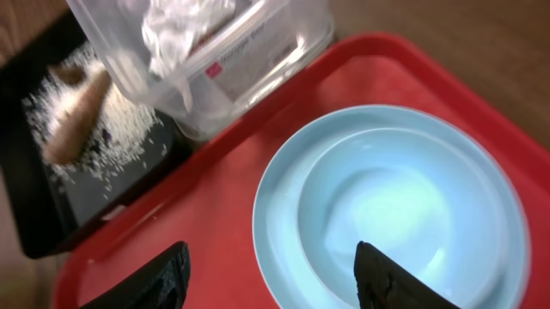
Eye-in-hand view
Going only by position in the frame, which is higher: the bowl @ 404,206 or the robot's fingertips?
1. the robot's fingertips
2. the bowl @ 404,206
2
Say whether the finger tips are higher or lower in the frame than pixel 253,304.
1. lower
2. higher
2
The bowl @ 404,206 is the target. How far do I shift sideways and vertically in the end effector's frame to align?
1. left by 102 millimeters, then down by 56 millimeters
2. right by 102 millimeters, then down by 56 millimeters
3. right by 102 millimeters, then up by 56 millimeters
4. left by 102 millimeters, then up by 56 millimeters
2
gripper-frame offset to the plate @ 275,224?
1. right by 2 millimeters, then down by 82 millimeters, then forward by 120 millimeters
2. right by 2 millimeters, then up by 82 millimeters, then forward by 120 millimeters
1
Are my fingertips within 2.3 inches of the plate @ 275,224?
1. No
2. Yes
1
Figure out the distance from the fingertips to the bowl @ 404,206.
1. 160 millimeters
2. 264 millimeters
1
